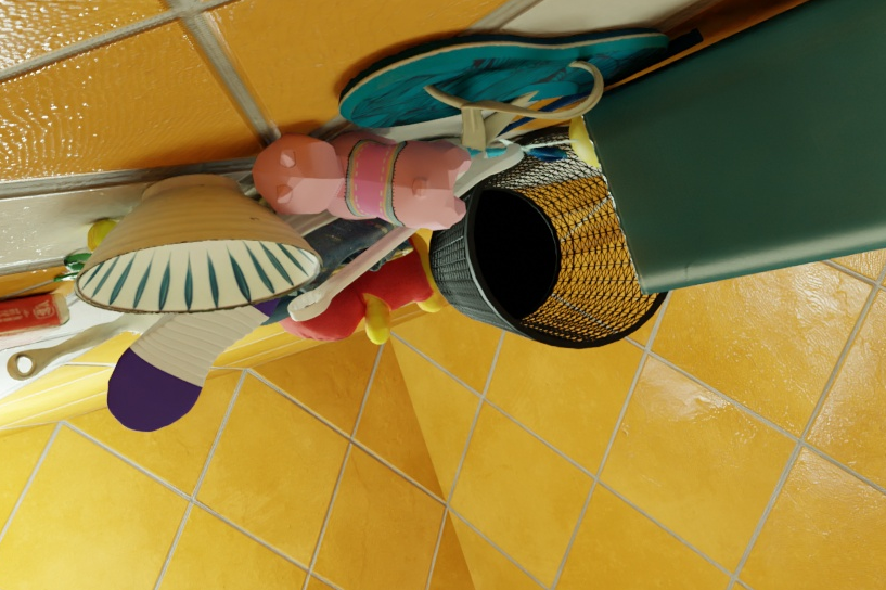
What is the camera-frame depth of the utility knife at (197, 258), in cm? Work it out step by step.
Opposite edges: (79, 272), (317, 269)
Real span across the view ≈ 19.5 cm
Span in the image = sqrt((317 - 79)^2 + (272 - 269)^2) = 238 px
Focal length ≈ 1000 px
Distance = focal length * real span / span in the image = 1000 * 19.5 / 238 = 81.9 cm
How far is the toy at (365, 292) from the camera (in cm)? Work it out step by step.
Opposite edges: (289, 333), (426, 241)
Real span across the view ≈ 20.9 cm
Span in the image = sqrt((426 - 289)^2 + (333 - 241)^2) = 165 px
Distance = focal length * real span / span in the image = 1000 * 20.9 / 165 = 126.7 cm
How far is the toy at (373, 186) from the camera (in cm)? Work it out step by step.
Opposite edges: (252, 166), (455, 186)
Real span across the view ≈ 14.7 cm
Span in the image = sqrt((455 - 252)^2 + (186 - 166)^2) = 204 px
Distance = focal length * real span / span in the image = 1000 * 14.7 / 204 = 72.1 cm
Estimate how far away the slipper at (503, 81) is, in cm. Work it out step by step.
Opposite edges: (338, 98), (666, 54)
Real span across the view ≈ 23.0 cm
Span in the image = sqrt((666 - 338)^2 + (98 - 54)^2) = 331 px
Distance = focal length * real span / span in the image = 1000 * 23.0 / 331 = 69.5 cm
